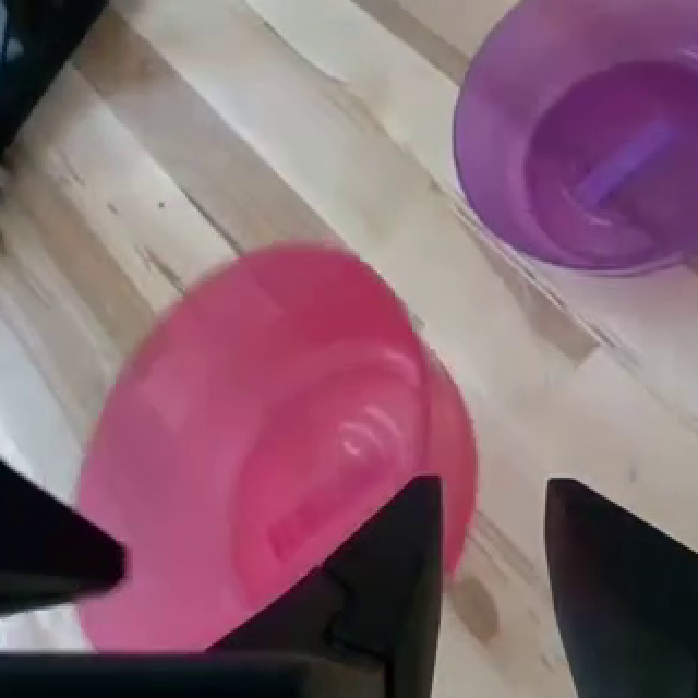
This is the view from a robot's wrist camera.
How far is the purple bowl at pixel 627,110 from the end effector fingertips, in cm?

Roughly 23.9 cm.

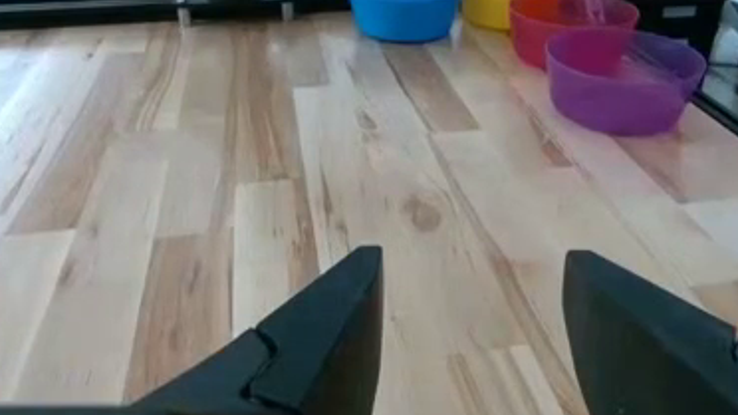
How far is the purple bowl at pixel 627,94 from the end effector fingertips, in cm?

Roughly 37.5 cm.

